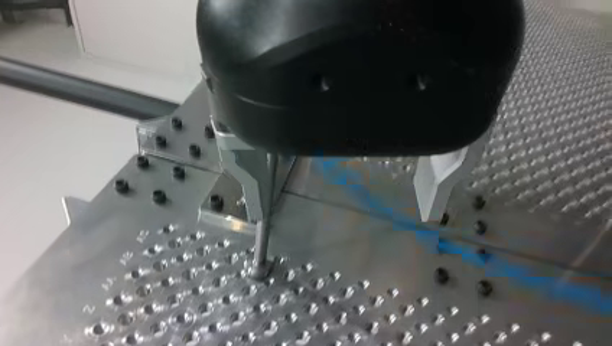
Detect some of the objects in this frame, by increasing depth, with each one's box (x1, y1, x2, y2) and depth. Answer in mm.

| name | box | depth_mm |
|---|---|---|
| metal rod | [251, 154, 279, 280] | 286 |
| black bolt | [476, 280, 494, 297] | 303 |
| black bolt | [434, 267, 450, 285] | 305 |
| black bolt | [209, 195, 224, 212] | 320 |
| metal bracket | [62, 196, 89, 225] | 325 |
| black bolt | [152, 190, 167, 205] | 325 |
| black bolt | [114, 179, 130, 195] | 326 |
| black bolt | [473, 221, 488, 235] | 346 |
| black bolt | [173, 166, 185, 180] | 347 |
| black bolt | [136, 156, 149, 169] | 353 |
| black bolt | [472, 195, 486, 210] | 368 |
| black bolt | [189, 144, 201, 159] | 370 |
| black pipe | [0, 58, 179, 121] | 477 |

